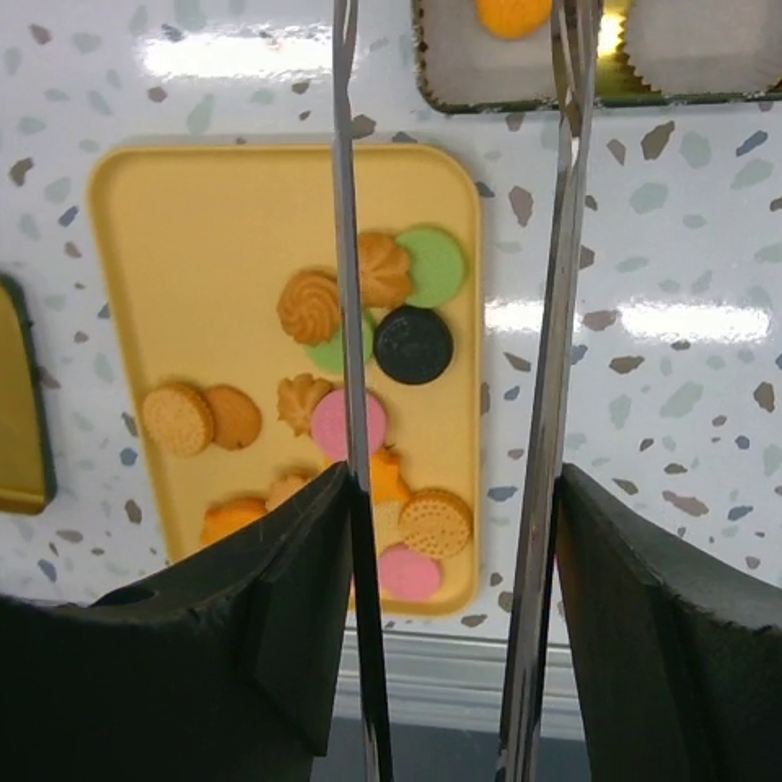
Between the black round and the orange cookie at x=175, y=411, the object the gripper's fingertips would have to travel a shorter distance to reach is the black round.
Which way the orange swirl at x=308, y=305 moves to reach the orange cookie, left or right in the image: left.
